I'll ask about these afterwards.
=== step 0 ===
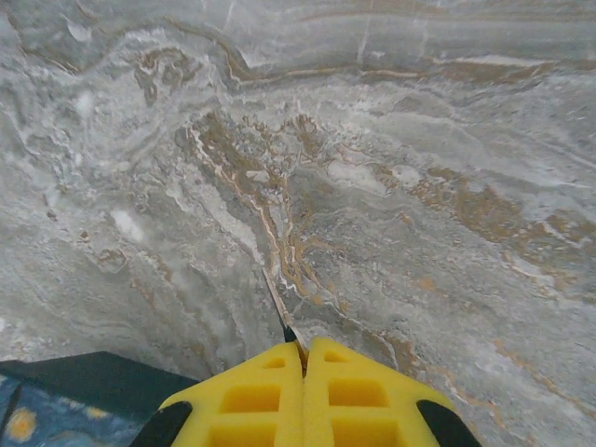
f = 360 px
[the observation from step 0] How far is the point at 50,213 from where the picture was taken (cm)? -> about 26.4 centimetres
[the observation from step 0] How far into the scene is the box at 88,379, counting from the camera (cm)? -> about 16.9 centimetres
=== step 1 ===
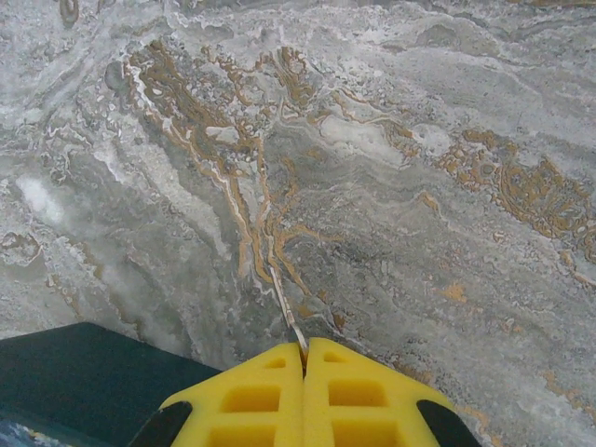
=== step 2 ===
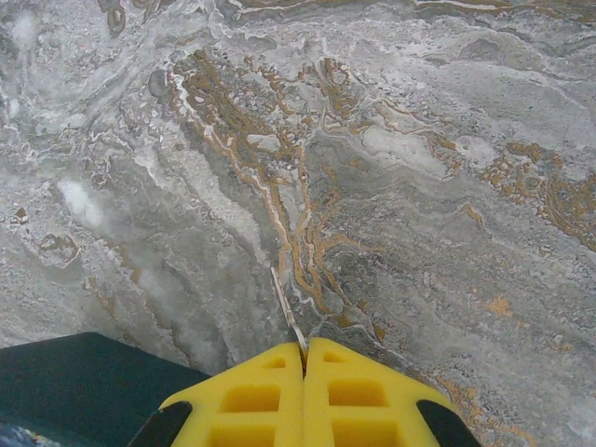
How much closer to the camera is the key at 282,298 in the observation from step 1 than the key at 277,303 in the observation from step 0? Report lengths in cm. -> 6.1 centimetres
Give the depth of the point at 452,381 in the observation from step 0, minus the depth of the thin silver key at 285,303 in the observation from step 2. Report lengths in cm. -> 3.4 centimetres
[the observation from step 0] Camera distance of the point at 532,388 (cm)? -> about 18.4 centimetres
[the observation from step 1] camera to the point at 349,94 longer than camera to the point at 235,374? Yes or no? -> yes
